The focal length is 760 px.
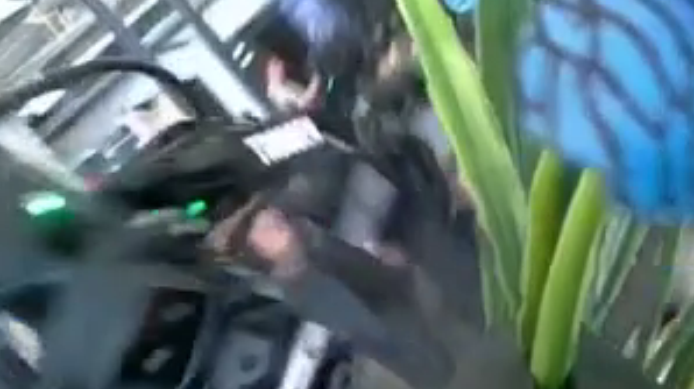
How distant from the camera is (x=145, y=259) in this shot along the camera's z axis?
0.865 feet

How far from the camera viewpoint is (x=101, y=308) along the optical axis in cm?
26.1

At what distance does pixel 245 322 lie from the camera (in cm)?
28.0

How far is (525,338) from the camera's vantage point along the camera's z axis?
92 millimetres

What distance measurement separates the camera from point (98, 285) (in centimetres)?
26.4

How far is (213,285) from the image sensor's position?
27.6 centimetres

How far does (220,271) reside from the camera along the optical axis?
28.0 centimetres

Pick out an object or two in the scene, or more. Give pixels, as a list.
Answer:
- stem (532,273)

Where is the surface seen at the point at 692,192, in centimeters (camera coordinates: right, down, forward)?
(3.7, 0.0, 7.7)

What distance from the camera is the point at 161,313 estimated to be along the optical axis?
260 mm

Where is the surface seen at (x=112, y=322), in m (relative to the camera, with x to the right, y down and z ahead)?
(-0.074, 0.042, 0.256)
